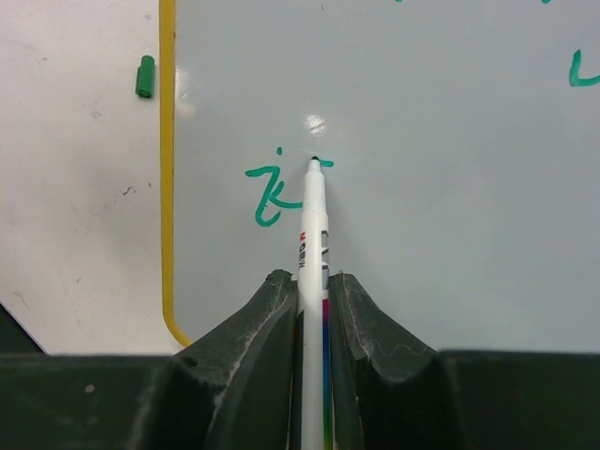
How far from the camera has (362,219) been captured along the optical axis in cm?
18.5

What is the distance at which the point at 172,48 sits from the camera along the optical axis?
17.7cm

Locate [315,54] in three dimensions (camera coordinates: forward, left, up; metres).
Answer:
(0.163, -0.006, 0.064)

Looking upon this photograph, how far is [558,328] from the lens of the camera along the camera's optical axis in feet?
0.589

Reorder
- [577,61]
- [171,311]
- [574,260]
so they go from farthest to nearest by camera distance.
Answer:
1. [171,311]
2. [574,260]
3. [577,61]

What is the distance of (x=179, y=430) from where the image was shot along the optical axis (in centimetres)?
3.5

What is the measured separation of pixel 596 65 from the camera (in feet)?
0.454

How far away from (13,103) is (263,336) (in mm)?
377

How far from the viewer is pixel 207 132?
0.621ft

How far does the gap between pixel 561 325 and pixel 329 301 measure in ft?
0.387

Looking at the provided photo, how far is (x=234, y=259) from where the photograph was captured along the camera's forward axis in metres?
0.214

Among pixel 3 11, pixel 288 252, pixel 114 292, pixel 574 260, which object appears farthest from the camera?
pixel 3 11

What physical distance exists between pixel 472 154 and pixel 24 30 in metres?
0.420

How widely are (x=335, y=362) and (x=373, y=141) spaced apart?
10.0 cm

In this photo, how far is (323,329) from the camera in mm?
116

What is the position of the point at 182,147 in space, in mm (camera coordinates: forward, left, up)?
(195, 51, 34)

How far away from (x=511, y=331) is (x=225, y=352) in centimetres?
15.3

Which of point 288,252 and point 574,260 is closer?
point 574,260

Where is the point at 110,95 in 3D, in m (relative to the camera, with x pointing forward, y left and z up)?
(0.366, 0.154, 0.106)

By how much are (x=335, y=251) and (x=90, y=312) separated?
0.593 feet

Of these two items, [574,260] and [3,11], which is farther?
[3,11]

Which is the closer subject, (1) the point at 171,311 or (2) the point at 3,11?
(1) the point at 171,311

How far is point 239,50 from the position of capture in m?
0.171
